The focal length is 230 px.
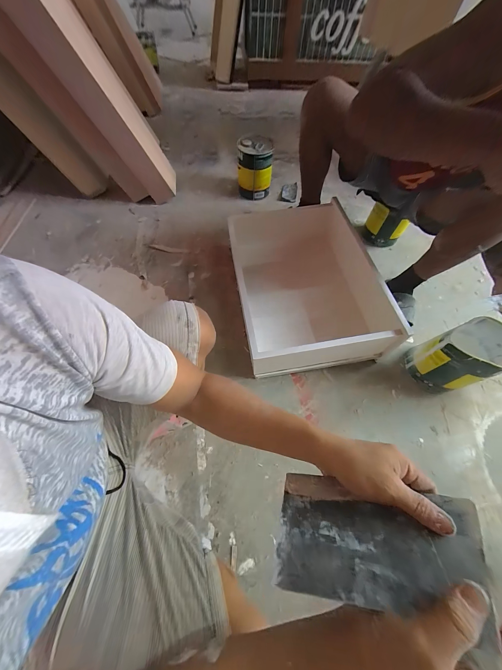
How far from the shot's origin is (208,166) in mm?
1226

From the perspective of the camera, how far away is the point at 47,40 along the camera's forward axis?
0.647m

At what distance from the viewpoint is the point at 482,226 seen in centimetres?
56.9

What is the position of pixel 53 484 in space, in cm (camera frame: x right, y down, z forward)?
(-17.8, 13.5, 20.9)

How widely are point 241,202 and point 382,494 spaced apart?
1.306 m

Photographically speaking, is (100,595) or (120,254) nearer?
(100,595)

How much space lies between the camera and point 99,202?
105.9cm

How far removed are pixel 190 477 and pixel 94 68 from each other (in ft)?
4.052

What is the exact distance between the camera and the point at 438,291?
936mm

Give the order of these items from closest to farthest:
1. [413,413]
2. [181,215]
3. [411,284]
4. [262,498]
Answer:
1. [262,498]
2. [413,413]
3. [411,284]
4. [181,215]

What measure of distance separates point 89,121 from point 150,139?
214 millimetres

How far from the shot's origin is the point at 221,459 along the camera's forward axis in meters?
0.614

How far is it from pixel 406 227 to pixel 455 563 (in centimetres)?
109.7

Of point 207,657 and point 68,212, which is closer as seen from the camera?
point 207,657

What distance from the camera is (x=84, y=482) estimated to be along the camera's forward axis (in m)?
0.298

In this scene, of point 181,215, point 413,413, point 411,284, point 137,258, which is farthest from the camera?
point 181,215

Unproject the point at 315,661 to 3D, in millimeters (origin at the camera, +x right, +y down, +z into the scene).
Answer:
(53, 267, 190)

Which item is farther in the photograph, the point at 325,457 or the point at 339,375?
the point at 339,375

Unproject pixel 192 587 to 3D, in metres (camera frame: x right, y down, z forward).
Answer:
(-0.073, 0.315, 0.290)

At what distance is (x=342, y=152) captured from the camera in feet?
2.435

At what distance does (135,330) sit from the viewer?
0.880ft

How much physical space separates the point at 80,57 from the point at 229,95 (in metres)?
1.633

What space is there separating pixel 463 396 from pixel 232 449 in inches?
28.55
